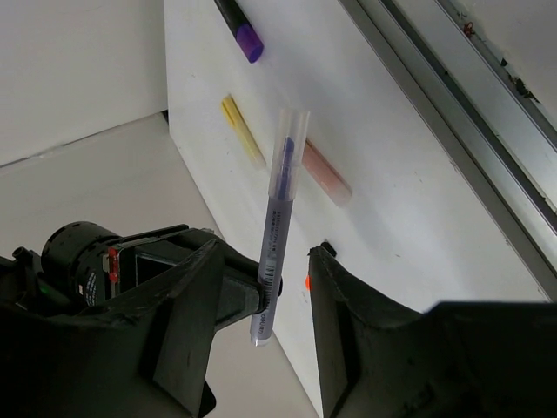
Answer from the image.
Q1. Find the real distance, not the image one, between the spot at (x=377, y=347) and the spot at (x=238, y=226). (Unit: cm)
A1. 69.8 centimeters

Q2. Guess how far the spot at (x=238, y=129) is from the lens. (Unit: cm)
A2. 49.5 centimeters

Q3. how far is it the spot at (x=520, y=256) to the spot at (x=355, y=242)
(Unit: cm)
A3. 17.3 centimeters

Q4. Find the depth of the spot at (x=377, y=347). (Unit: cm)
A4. 4.7 centimeters

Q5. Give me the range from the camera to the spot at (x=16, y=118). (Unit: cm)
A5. 70.9 centimeters

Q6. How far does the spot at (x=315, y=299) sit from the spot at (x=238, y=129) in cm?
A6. 41.4 centimeters

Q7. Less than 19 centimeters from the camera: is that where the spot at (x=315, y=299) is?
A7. yes

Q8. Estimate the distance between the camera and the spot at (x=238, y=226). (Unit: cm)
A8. 73.9 centimeters

